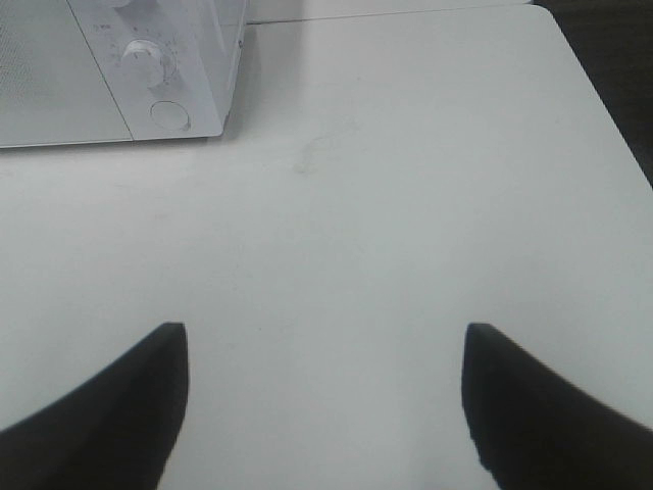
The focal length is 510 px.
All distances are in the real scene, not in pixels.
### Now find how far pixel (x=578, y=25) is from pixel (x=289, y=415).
211.7 cm

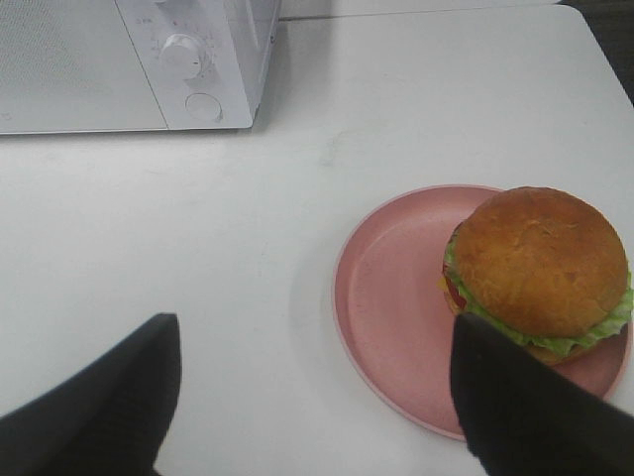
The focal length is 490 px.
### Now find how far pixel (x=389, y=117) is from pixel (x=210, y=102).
19.1 cm

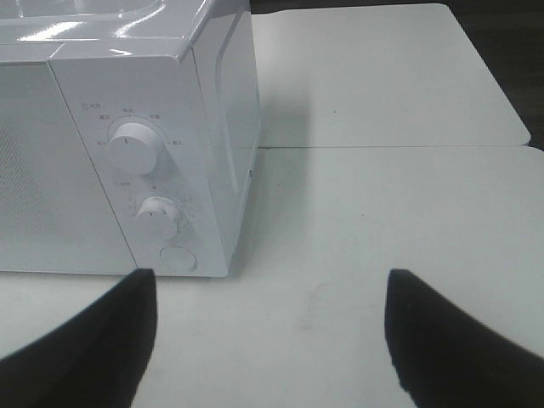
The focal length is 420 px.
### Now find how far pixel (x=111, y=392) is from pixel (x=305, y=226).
42.0 cm

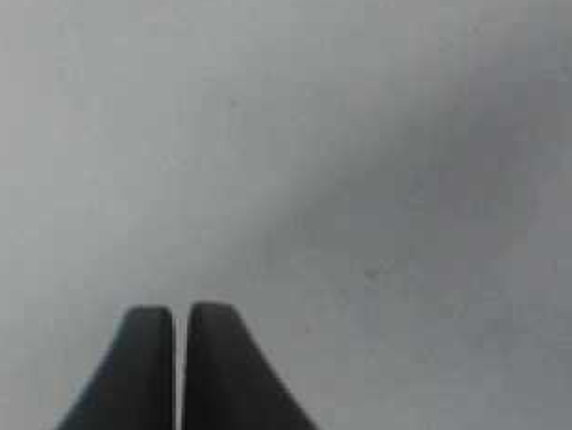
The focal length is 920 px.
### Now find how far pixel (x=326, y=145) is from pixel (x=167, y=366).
14.5 cm

